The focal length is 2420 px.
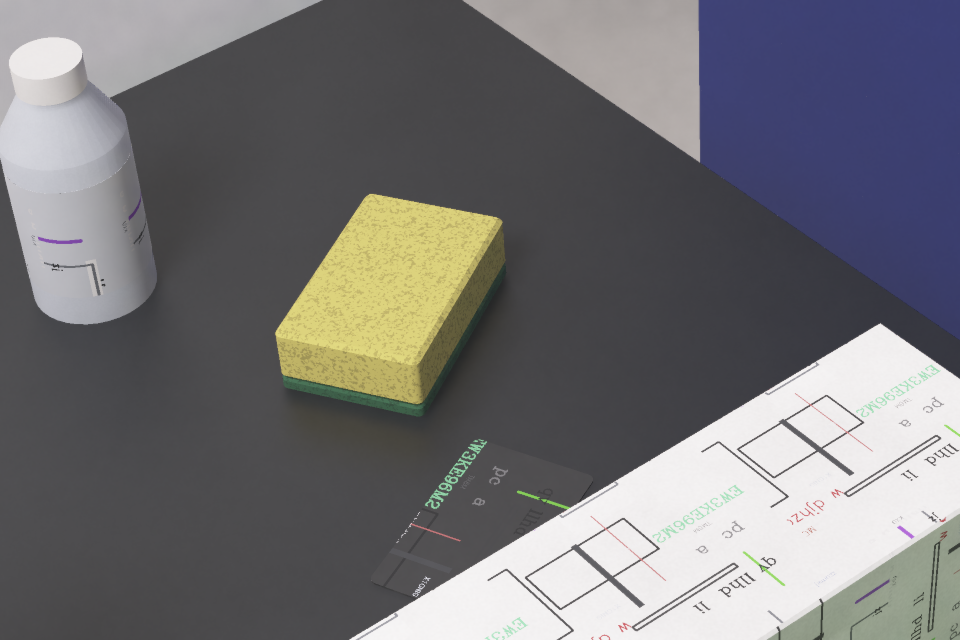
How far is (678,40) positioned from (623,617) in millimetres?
1949

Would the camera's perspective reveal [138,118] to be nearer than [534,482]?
No

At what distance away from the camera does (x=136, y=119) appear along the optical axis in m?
1.158

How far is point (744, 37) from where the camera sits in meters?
1.401

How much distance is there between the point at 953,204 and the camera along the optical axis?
1.310 metres

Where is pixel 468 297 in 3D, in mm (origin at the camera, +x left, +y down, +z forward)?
(5, -9, 1009)

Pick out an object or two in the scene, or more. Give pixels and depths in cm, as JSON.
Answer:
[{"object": "bottle", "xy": [74, 188], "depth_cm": 99.8}, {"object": "sponge", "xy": [392, 304], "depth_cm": 99.3}]

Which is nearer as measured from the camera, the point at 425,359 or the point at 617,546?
the point at 617,546

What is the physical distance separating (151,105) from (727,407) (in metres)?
0.348

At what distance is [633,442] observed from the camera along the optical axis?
967 mm

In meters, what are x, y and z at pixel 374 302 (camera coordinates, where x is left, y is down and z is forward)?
(0.043, -0.007, 0.995)

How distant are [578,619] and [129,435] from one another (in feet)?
1.607

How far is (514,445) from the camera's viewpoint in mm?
970

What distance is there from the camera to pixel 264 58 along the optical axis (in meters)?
1.190

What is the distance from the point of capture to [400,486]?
95.7 cm

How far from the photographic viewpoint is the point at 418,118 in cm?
114.3

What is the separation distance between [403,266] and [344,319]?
0.040 meters

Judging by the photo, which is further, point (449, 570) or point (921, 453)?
point (449, 570)
